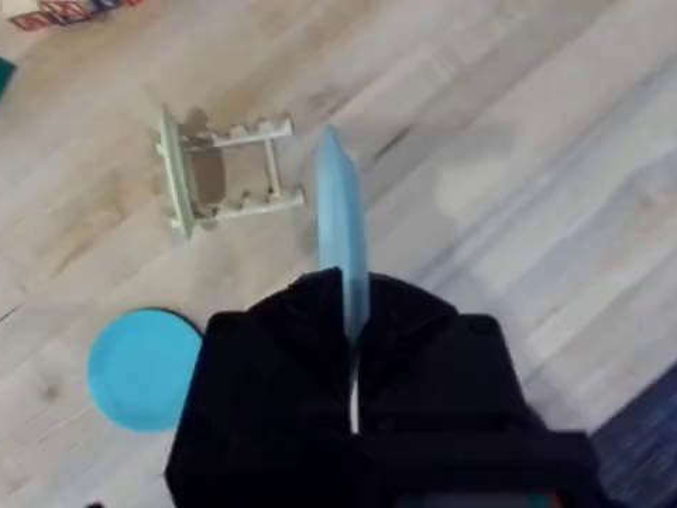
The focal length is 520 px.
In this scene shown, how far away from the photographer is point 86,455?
1.643ft

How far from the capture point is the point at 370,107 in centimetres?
50.2

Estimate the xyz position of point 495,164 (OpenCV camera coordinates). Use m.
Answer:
(0.155, -0.089, 0.506)

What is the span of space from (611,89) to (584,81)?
0.03 meters

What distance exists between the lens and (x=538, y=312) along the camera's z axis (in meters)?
0.51

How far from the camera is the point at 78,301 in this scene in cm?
49.8

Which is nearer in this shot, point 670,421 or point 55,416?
point 55,416

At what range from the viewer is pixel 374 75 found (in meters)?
0.50

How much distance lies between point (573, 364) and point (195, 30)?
495mm

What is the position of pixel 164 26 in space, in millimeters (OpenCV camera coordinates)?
(-167, -219, 495)

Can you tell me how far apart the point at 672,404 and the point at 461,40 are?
4.615 feet

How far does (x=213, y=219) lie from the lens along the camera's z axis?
0.48 metres

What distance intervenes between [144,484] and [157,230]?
0.805 feet

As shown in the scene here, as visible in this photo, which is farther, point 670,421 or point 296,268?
point 670,421

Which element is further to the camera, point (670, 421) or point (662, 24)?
point (670, 421)

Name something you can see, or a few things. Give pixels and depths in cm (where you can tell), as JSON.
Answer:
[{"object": "darker blue plate", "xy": [144, 370], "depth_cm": 49.6}, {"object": "wooden dish rack", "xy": [229, 168], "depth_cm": 49.8}, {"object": "pale sky-blue plate", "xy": [342, 225]}]

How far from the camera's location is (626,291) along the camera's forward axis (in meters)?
0.51

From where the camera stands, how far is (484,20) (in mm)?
503
